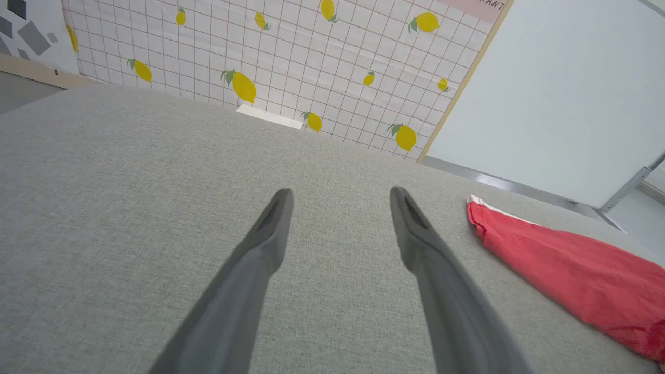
> What's the depth to pixel (304, 201)?
Maybe 25.8 cm.
> how far apart pixel (174, 211) and pixel (560, 304)
Roughly 38.0 cm.
> Find the distance between pixel (513, 139) and the camera.
The depth is 109.1 cm.
> Taking 11 cm as the threshold, is pixel (560, 304) beyond it from the camera?
Yes
> Can you tell me which is farther away, pixel (503, 206) or pixel (174, 211)?
Pixel (503, 206) is farther.
> what depth is pixel (95, 182) at
It's about 21.0 cm away.
